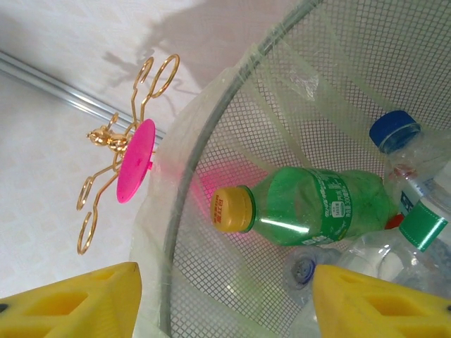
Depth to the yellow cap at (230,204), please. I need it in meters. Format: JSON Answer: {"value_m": 0.174}
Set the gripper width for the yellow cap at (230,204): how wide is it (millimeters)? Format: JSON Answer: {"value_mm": 28}
